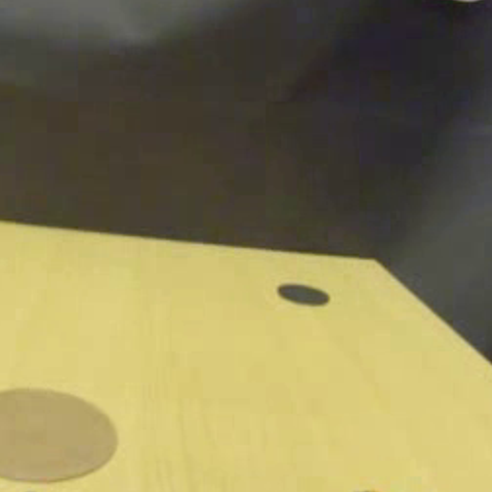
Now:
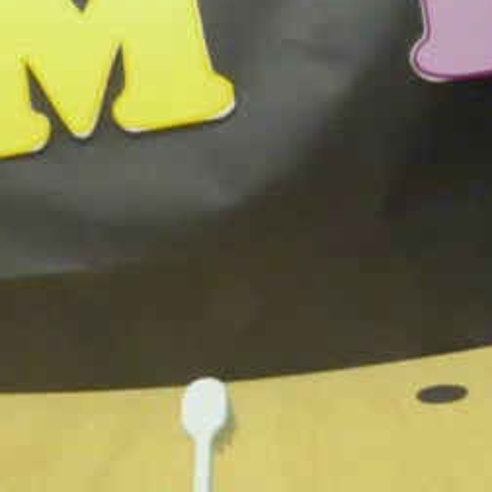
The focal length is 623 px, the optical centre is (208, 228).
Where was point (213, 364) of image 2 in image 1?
[71, 207]
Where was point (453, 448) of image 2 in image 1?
[309, 351]
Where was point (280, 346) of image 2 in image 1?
[143, 204]
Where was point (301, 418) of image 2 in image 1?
[153, 287]
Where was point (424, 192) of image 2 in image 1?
[333, 88]
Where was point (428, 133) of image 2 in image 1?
[360, 29]
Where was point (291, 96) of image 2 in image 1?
out of view
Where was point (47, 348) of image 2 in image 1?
out of view
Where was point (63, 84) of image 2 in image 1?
out of view
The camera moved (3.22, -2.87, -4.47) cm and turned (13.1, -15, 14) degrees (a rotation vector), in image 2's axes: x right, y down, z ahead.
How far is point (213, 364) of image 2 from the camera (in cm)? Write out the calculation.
In image 1: (71, 207)
Lens distortion: too large to triangulate
Depth ≈ 76.8 cm
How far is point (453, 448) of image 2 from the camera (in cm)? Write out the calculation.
In image 1: (309, 351)
Lens distortion: too large to triangulate
Depth ≈ 44.7 cm
